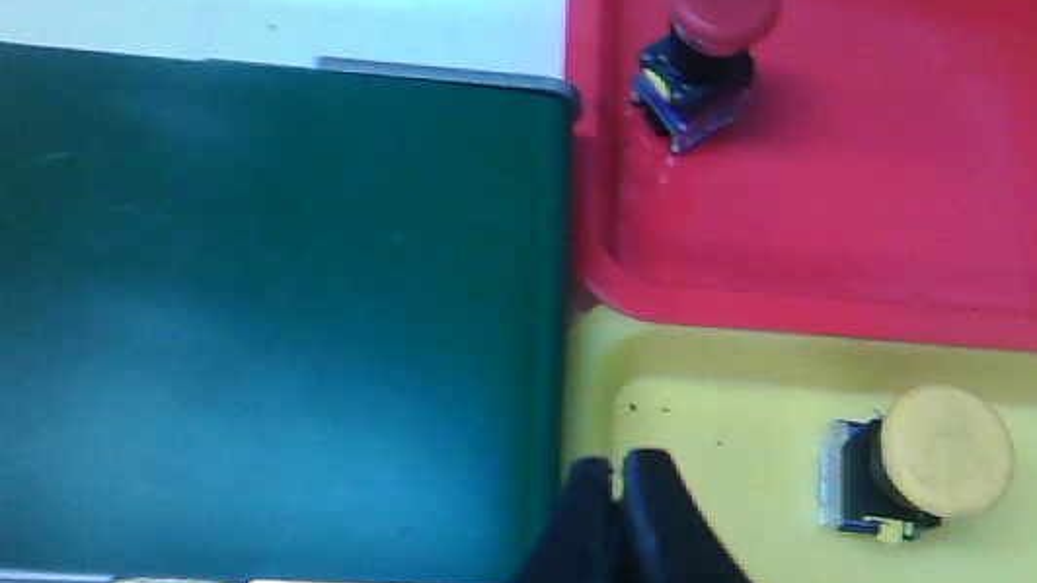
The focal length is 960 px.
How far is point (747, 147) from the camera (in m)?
0.382
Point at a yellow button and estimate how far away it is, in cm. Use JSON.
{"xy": [946, 447], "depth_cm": 27.1}
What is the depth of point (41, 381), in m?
0.253
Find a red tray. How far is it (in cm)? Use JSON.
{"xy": [989, 147], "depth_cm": 39.7}
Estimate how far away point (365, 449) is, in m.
0.258
